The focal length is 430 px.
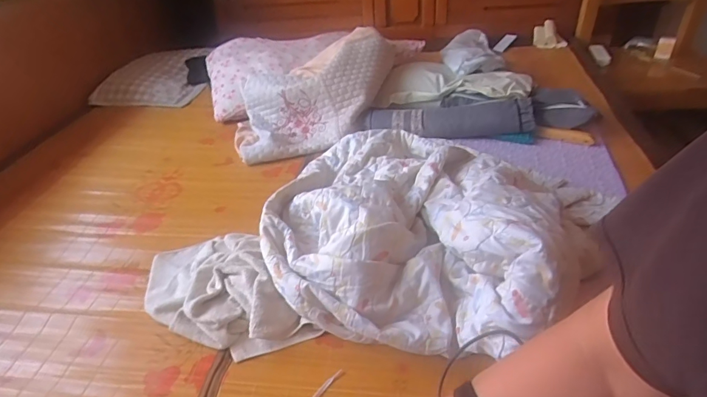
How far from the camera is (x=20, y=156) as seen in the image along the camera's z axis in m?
1.418

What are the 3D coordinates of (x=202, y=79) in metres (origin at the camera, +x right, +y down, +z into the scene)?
(-0.688, -0.544, 1.944)

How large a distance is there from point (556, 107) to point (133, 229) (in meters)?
1.269

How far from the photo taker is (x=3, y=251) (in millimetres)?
986

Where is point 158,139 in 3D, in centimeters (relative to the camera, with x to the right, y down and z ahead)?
(-65.5, -19.7, 143.0)

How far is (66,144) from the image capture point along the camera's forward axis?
56.87 inches

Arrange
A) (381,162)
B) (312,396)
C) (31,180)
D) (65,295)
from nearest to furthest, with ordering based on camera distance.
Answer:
(312,396), (65,295), (381,162), (31,180)

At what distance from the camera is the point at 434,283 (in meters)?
0.679

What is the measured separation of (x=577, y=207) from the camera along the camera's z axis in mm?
975

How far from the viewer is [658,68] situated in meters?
2.318

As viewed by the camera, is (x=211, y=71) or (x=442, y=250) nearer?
(x=442, y=250)

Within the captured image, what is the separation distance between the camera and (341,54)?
141.9 centimetres

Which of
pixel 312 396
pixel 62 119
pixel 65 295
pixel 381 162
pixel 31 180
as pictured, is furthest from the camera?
pixel 62 119

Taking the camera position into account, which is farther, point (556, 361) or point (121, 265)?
point (121, 265)

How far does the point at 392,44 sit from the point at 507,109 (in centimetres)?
56.8

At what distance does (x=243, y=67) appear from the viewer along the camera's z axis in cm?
163.4

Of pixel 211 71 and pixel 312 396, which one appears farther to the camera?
pixel 211 71

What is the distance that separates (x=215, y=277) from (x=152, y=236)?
1.075 ft

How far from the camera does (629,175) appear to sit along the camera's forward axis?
133.7 centimetres

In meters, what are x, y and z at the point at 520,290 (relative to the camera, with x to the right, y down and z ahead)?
(0.225, 0.124, 0.575)

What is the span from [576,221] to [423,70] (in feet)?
3.016

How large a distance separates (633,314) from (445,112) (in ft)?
3.875

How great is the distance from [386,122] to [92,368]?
0.995 metres
